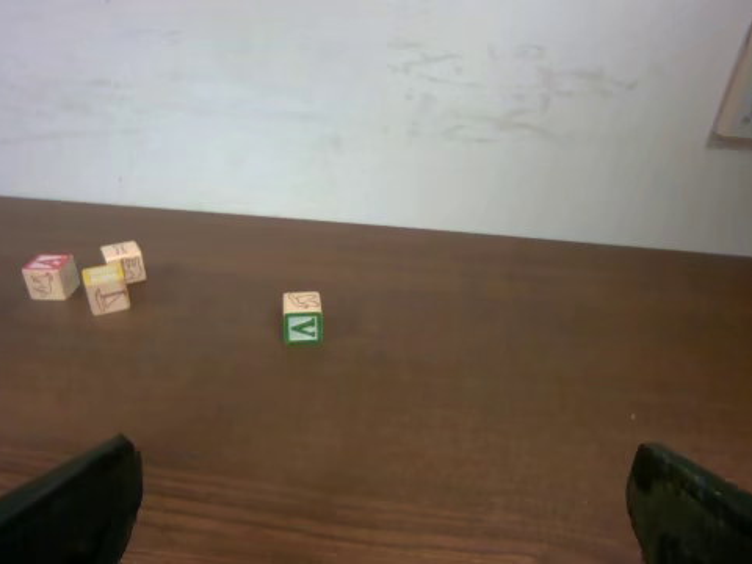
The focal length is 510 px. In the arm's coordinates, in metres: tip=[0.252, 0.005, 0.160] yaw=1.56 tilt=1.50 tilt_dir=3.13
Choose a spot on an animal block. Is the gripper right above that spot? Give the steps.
Animal block: at (301, 303)
Spot straight below the gripper: below the image
Offset right in the image ≈ -0.060 m
Offset up in the image ≈ 0.277 m
Image right, in the arm's axes = (cos(yaw), sin(yaw)) = (cos(1.56), sin(1.56)) = (0.011, 1.000)
Image up, in the arm's axes = (-sin(yaw), cos(yaw)) = (-1.000, 0.011)
Move = offset right · image right + offset up · image up = -0.060 · (0.011, 1.000) + 0.277 · (-1.000, 0.011) = (-0.278, -0.057) m
New position = tip + move = (0.252, 0.005) + (-0.278, -0.057) = (-0.026, -0.052) m
Length of the move = √((-0.278)² + (-0.057)²) = 0.284 m
Lined up (within 0.02 m)? 0.284 ≥ 0.02, so no
